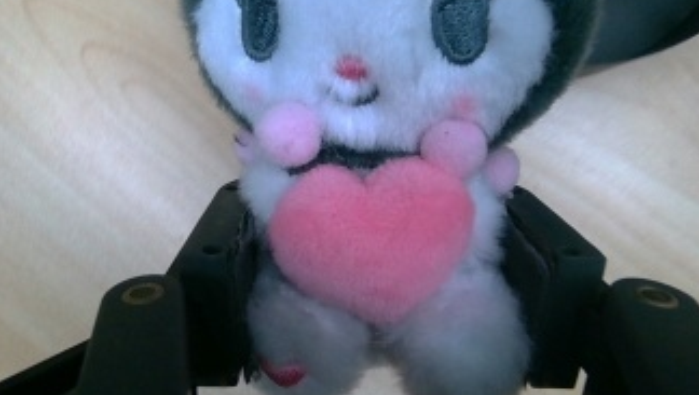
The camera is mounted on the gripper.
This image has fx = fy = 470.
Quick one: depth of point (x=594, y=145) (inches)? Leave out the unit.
7.5
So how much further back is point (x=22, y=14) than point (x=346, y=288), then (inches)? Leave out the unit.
4.7
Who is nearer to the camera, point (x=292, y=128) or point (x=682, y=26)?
point (x=292, y=128)
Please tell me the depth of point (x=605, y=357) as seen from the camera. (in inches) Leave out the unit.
2.7
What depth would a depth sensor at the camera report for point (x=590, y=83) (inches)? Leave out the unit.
7.5
